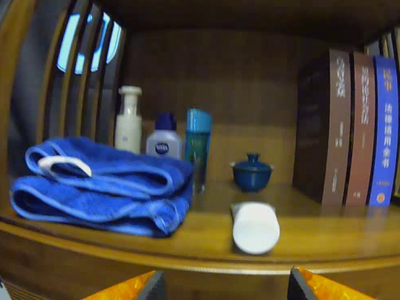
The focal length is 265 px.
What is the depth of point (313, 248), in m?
0.208
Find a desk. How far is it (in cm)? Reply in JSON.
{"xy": [351, 232], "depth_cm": 24.7}
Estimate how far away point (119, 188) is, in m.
0.225
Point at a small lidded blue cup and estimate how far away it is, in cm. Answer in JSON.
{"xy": [251, 172], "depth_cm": 41.5}
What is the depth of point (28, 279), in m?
0.174
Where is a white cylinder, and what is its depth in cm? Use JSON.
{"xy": [256, 227], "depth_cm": 19.2}
